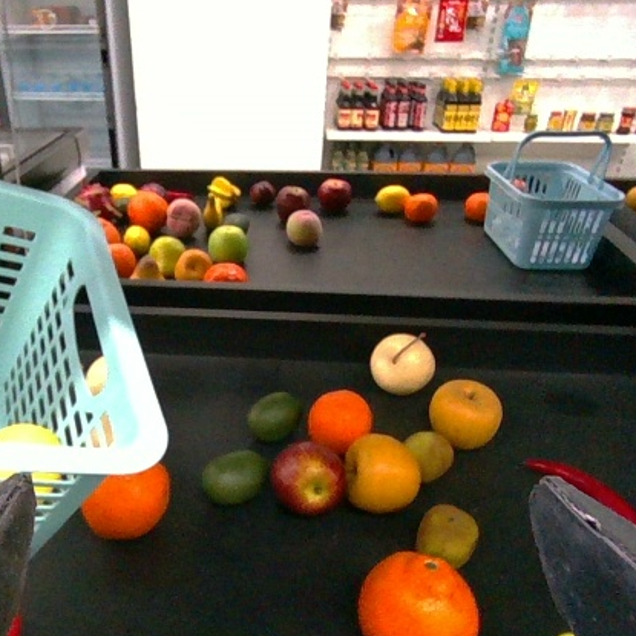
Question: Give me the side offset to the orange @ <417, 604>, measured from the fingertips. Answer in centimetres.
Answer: Something like 13.8 centimetres right.

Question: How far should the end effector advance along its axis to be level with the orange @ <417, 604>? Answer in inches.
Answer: Close to 9.4 inches.

